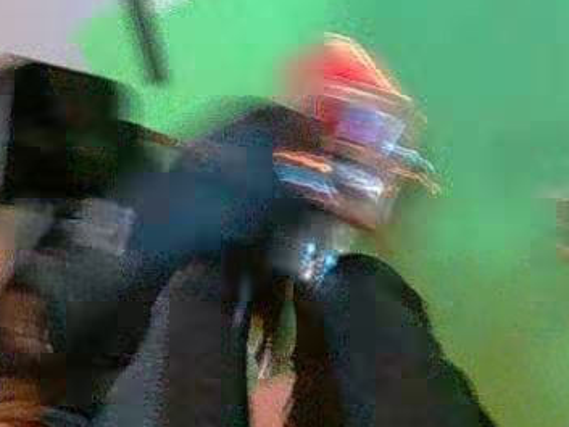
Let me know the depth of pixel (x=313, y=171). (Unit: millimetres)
approx. 92 mm
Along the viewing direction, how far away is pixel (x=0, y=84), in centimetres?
approx. 17.4 cm
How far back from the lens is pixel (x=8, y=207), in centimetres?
approx. 17.5 cm
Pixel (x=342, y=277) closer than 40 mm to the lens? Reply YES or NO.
NO
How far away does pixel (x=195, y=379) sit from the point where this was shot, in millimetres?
approx. 66 mm
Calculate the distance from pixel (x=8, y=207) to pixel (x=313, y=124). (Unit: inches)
approx. 4.4 in
